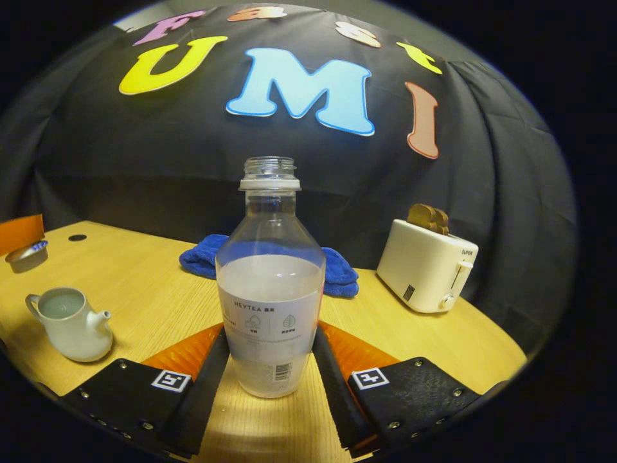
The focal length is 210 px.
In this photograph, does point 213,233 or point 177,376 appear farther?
point 213,233

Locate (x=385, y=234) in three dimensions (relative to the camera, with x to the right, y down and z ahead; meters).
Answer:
(0.205, 0.007, 0.517)

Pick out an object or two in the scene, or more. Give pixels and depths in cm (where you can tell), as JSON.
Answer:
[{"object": "bench", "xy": [151, 289], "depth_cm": 22.0}, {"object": "worktop", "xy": [421, 334], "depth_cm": 25.3}, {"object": "water bottle", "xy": [270, 289]}, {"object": "lid", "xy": [25, 253]}]

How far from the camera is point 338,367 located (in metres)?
0.079

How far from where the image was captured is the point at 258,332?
0.271ft

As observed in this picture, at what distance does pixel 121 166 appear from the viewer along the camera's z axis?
12.88 inches

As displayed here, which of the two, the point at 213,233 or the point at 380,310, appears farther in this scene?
the point at 213,233

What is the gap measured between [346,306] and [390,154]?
1.366 ft

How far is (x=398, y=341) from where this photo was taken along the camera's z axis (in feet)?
0.763

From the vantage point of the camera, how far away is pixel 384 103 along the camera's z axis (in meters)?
0.428

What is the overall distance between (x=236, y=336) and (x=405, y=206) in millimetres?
537

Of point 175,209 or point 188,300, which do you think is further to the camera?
point 175,209

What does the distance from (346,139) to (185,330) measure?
19.68 inches

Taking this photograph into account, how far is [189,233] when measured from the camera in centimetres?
42.9

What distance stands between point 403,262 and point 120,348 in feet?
1.542

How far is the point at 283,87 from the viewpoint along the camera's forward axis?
1.182 ft

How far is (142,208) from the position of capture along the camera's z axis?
1.252ft

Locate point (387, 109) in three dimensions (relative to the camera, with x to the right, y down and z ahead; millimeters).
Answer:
(236, -369, 434)
